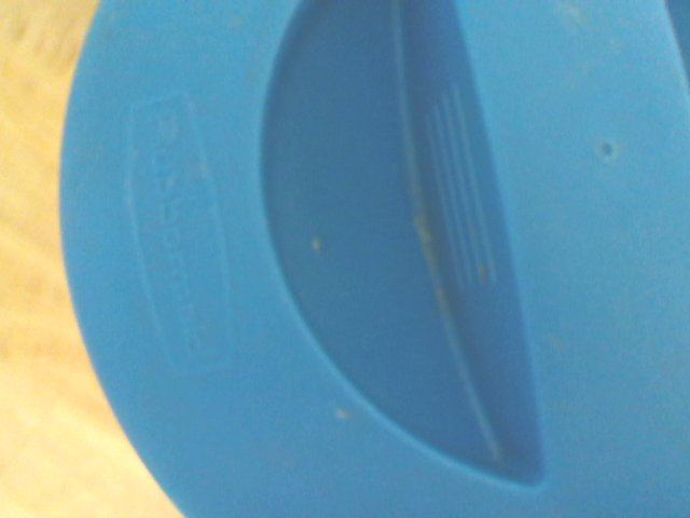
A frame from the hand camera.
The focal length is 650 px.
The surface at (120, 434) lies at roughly thirty-five centimetres from the camera.
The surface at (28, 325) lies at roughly thirty-five centimetres from the camera.
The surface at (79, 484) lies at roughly thirty-four centimetres from the camera.
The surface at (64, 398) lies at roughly thirty-five centimetres from the camera.
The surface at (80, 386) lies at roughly thirty-five centimetres from the camera.
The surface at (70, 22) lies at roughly thirty-eight centimetres from the camera.
